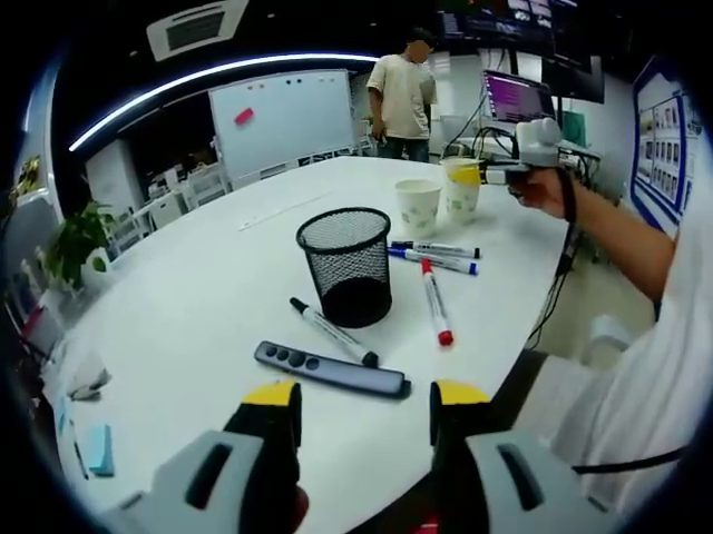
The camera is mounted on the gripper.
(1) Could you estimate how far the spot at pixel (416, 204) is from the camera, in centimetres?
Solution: Looks like 33.0 centimetres.
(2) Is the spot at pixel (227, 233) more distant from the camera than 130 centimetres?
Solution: nope
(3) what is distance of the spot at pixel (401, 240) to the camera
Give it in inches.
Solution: 14.7 inches, roughly.
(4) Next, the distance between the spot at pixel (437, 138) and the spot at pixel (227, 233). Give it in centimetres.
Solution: ~470.5 centimetres
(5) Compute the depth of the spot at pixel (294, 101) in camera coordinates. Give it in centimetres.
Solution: It's roughly 107.9 centimetres from the lens.
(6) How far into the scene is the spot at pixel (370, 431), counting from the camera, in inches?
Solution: 6.0 inches.
